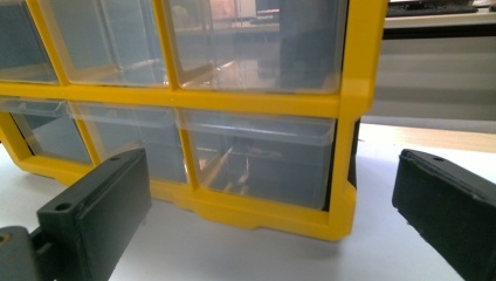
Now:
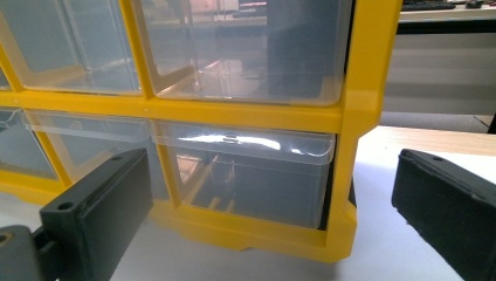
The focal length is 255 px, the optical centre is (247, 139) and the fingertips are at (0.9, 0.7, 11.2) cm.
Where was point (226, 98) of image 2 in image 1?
[241, 89]
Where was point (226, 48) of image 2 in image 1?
[242, 50]
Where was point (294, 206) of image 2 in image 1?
[300, 188]
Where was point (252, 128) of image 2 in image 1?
[263, 114]
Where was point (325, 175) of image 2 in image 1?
[328, 157]
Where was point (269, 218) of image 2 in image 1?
[278, 200]
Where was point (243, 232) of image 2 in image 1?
[255, 212]
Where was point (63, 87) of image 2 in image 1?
[103, 81]
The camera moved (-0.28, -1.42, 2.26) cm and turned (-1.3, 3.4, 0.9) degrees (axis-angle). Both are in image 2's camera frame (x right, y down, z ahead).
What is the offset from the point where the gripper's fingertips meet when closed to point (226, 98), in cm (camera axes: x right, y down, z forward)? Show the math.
In image 1: (241, 89)
Lens distortion: small
With the camera's turn undone = (241, 89) rotated by (1.3, -3.4, -0.9) degrees = (225, 83)
Disparity in y = 83 − 98 = -15 px
Pixels from centre = 83 − 139 = -56 px
Depth = (focal length × move down − pixels from centre × move ahead) / disparity = (255 × (-1.42) − (-56) × 2.26) / (-15) = (-362.1 − (-126.56)) / (-15) = -235.54 / (-15) = 15.7 cm
Right of the camera = (x − centre x) × depth / focal length = (226 − 247) × 15.7 / 255 = -1.3 cm
Down from the camera = (y − centre y) × depth / focal length = (98 − 139) × 15.7 / 255 = -2.5 cm
Offset = (right, down, depth) − fingertips = (-1.3, -2.5, 15.7) − (0.9, 0.7, 11.2) = (-2.2, -3.2, 4.5) cm
Would the fingertips close on that exact spot? no
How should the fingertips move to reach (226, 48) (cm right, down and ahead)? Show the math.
In image 1: (242, 50)
Lens distortion: small
With the camera's turn undone = (242, 50) rotated by (1.3, -3.4, -0.9) degrees = (225, 43)
Disparity in y = 43 − 48 = -5 px, too small to triangulate
Depth by eye ≈ 13.7 cm
Right of the camera = (x − centre x) × depth / focal length = (226 − 247) × 13.7 / 255 = -1.1 cm
Down from the camera = (y − centre y) × depth / focal length = (48 − 139) × 13.7 / 255 = -4.9 cm
Offset = (right, down, depth) − fingertips = (-1.1, -4.9, 13.7) − (0.9, 0.7, 11.2) = (-2.0, -5.6, 2.5) cm
Would the fingertips close on that exact spot? no
